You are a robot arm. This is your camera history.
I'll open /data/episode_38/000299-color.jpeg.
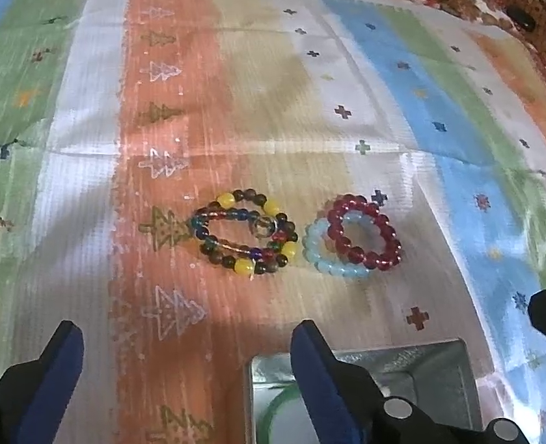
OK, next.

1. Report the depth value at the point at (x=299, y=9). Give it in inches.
Roughly 21.7 inches.
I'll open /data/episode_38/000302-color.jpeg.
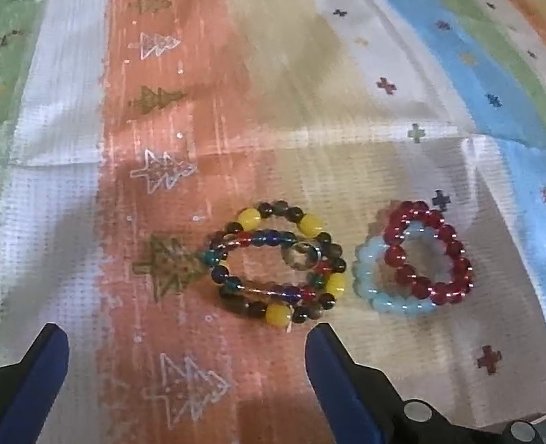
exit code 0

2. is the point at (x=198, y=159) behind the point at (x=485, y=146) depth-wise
Nope.
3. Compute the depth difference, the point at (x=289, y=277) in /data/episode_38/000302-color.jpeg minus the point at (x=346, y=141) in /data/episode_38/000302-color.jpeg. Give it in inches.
Roughly -2.1 inches.
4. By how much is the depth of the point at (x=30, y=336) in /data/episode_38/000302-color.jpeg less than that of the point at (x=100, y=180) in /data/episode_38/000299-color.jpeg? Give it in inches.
4.9 inches.
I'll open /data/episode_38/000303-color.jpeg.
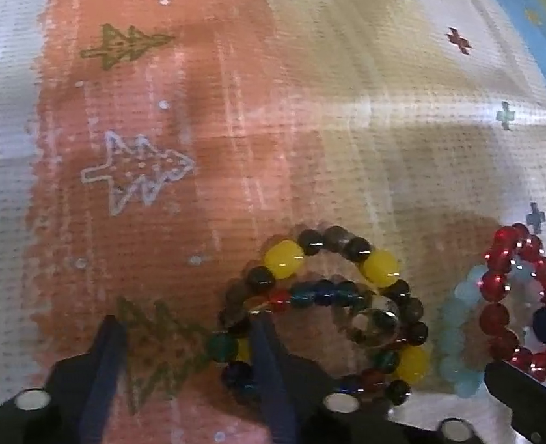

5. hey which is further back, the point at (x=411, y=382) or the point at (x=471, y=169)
The point at (x=471, y=169).
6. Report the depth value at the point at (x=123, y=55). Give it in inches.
Roughly 6.1 inches.
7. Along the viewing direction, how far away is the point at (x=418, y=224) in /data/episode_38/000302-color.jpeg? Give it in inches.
Roughly 10.1 inches.
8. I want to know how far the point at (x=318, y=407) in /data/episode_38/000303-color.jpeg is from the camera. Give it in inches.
Roughly 3.1 inches.
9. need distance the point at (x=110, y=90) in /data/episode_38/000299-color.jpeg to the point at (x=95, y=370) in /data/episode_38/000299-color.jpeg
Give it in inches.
Roughly 10.8 inches.
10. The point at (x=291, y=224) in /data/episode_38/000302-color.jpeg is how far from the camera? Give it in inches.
Roughly 9.6 inches.
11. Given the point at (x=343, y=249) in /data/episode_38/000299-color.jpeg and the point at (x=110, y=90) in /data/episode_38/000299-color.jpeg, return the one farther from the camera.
The point at (x=110, y=90) in /data/episode_38/000299-color.jpeg.
